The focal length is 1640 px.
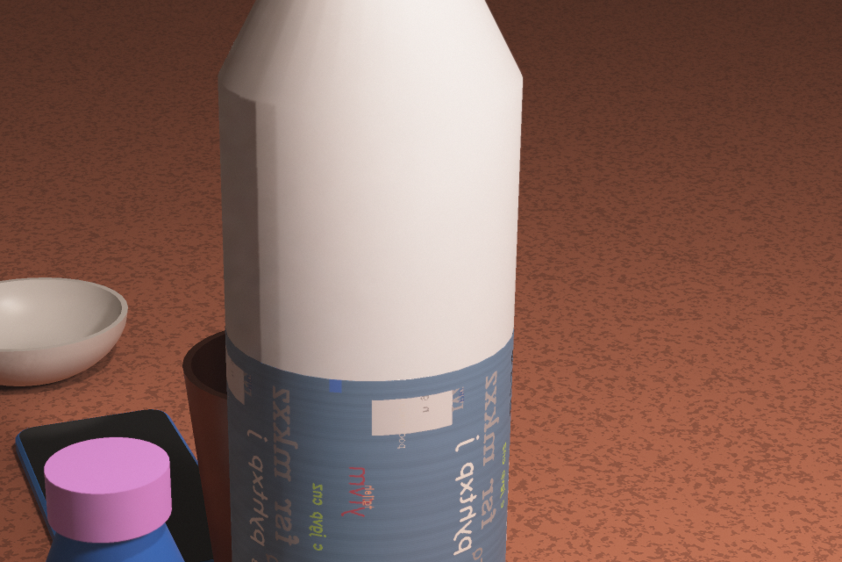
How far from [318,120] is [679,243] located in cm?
63.9

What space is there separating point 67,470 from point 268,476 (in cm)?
9.8

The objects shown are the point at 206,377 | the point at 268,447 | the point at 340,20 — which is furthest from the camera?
the point at 206,377

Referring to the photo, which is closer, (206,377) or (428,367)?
(428,367)

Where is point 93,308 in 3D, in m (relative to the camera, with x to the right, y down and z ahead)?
(-0.175, 0.015, 0.876)

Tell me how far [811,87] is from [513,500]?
32.42 inches

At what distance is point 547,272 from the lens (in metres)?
0.994

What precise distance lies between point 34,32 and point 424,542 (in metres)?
1.226

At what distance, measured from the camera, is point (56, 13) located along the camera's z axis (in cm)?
169.3

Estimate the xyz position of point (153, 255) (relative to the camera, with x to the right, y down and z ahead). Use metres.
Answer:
(-0.165, -0.015, 1.011)

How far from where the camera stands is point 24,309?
88.2 cm

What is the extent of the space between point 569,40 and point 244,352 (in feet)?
3.844

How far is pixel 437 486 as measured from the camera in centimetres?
47.9

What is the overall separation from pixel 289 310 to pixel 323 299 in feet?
0.038

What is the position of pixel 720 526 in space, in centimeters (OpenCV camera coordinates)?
(12.8, 10.5, 70.3)

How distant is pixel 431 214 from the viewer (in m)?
0.449

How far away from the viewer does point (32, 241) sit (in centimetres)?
103.3

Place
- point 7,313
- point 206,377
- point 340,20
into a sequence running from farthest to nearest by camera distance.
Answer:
point 7,313, point 206,377, point 340,20

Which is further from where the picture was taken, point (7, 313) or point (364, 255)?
point (7, 313)

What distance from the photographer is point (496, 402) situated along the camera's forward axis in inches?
19.26

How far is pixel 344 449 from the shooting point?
18.50 inches

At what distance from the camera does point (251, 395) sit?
1.578 ft

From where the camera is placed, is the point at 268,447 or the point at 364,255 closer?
the point at 364,255
